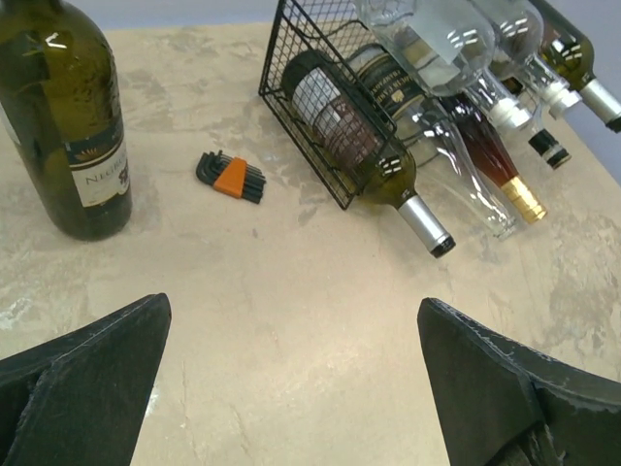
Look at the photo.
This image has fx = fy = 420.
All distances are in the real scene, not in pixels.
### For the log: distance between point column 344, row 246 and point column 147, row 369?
approx. 14.3 in

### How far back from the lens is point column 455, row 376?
approx. 4.4 in

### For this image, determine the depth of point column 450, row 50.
approx. 16.8 in

